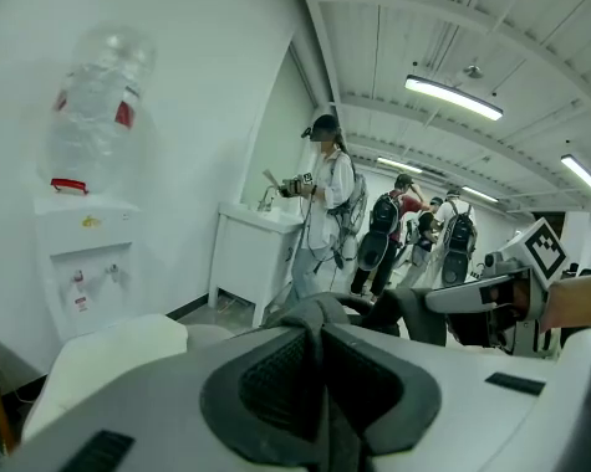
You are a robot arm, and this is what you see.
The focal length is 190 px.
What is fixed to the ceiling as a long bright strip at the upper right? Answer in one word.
Light

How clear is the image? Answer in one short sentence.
The image is somewhat soft and blurry, with wide-angle distortion.

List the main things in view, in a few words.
Water dispenser, sink, people with backpacks, ceiling lights, gripper

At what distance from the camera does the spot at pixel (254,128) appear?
1.36 m

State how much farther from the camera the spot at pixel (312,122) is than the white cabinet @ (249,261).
1.54 m

